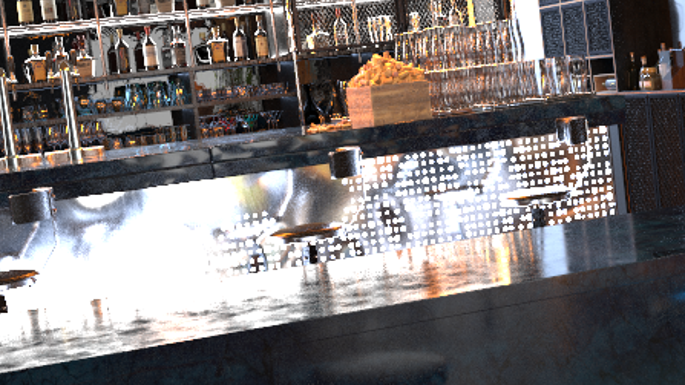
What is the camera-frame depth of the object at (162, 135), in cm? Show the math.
Edges: (137, 137), (189, 134)
Physical size across the view: about 34.2 cm
Size in the image = sqrt((189 - 137)^2 + (137 - 134)^2) = 52 px
Focal length: about 1360 px
Depth = focal length * physical size / size in the image = 1360 * 34.2 / 52 = 894.5 cm
